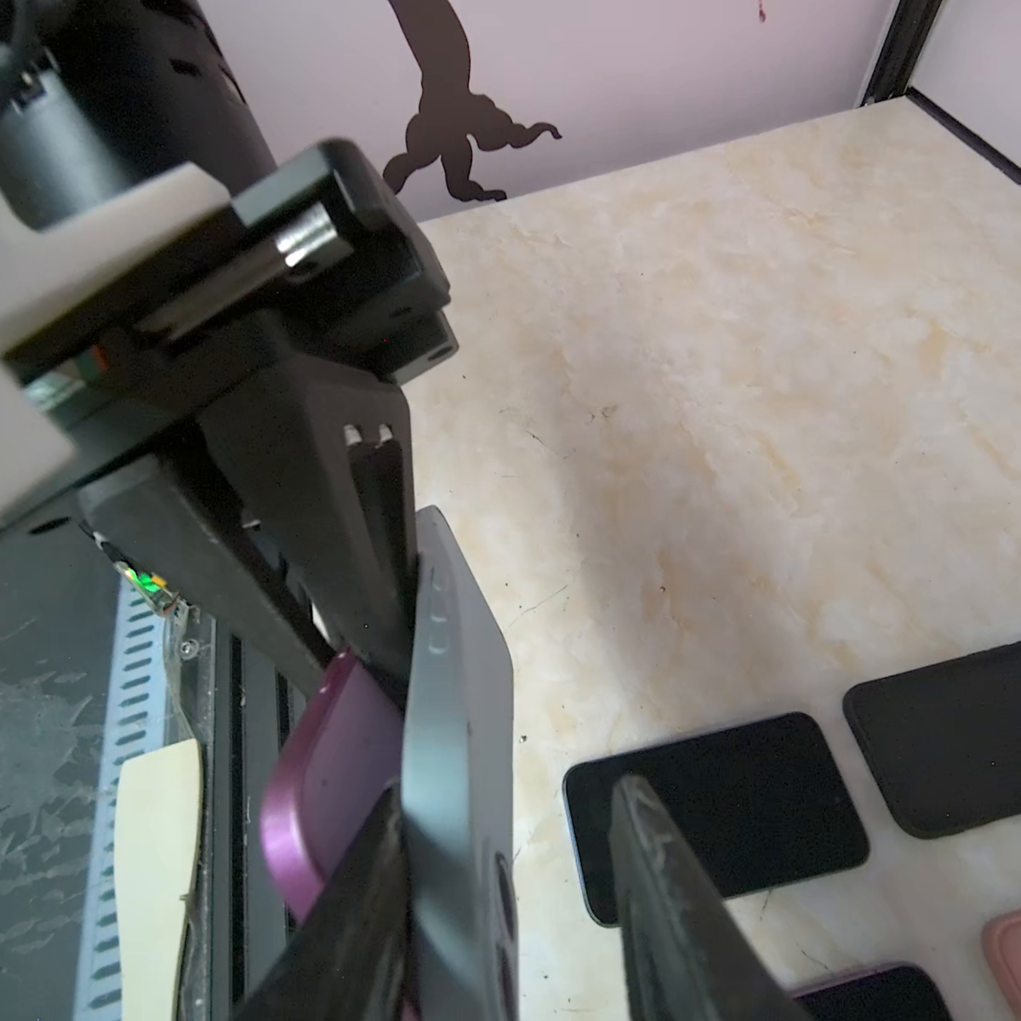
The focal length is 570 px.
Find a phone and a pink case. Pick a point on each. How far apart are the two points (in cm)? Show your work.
Phone: at (748, 784), depth ≈ 30.6 cm
Pink case: at (339, 756), depth ≈ 10.1 cm
Gap across the image ≈ 19.0 cm
Depth gap = 30.6 - 10.1 = 20.5 cm
Distance = √(gap across the image² + depth gap²) = √(19.0² + 20.5²) = 28.0 cm
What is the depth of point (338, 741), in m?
0.102
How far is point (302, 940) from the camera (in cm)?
6.3
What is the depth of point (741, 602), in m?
0.364
